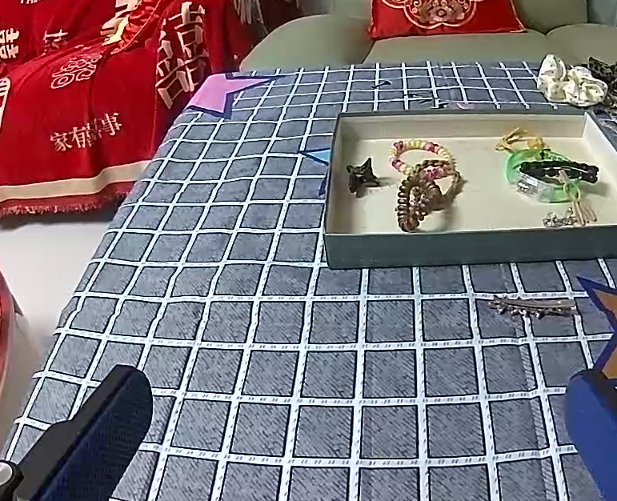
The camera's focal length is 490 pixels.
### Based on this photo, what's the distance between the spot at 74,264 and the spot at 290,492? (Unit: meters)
approx. 1.255 m

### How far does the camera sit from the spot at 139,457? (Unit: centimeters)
approx. 27.9 cm

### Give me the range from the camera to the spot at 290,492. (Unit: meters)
approx. 0.255 m

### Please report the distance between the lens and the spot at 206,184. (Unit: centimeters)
approx. 50.6 cm

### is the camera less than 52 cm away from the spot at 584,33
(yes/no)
no

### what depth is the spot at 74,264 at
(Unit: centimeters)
approx. 131.6 cm

